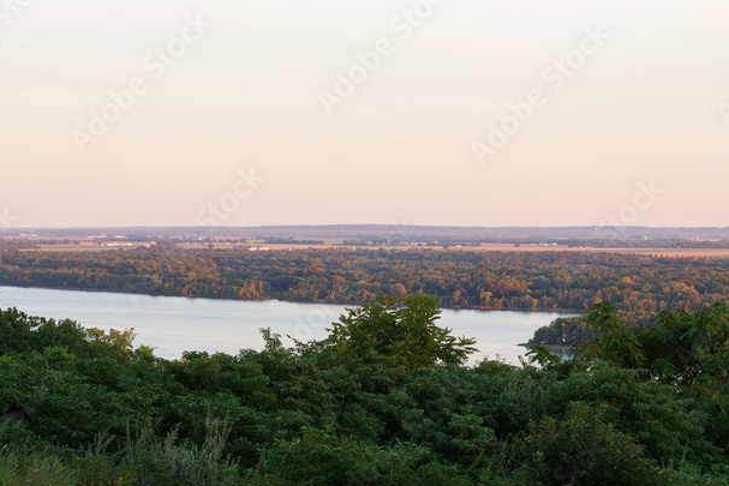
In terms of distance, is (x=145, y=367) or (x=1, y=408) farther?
(x=145, y=367)

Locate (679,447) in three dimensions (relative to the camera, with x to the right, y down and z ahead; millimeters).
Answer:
(4317, 2806, 11970)

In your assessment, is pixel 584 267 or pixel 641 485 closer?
pixel 641 485

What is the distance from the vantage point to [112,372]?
14108mm

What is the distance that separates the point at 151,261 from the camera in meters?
65.3

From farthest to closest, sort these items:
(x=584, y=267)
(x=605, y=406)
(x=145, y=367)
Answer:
1. (x=584, y=267)
2. (x=145, y=367)
3. (x=605, y=406)

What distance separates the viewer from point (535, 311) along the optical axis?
39.8 meters

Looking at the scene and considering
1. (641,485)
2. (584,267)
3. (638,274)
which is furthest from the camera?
(584,267)

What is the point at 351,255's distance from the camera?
76.3 meters

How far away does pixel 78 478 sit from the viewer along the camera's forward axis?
385 inches

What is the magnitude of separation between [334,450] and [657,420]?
17.6 ft

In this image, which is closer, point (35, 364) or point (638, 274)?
point (35, 364)

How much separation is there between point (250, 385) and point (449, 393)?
3257mm

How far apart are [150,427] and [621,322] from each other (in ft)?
34.3

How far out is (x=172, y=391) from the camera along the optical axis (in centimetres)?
1437

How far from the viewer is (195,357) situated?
15503mm

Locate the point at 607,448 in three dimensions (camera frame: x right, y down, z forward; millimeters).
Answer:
(2255, 1913, 8176)

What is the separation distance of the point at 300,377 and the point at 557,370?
15.2 feet

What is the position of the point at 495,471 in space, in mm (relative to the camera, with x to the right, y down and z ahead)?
(1726, 3019, 11733)

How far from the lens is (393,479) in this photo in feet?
29.5

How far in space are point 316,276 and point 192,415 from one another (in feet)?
111

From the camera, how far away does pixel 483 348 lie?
82.1 ft

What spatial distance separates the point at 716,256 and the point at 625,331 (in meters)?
59.1
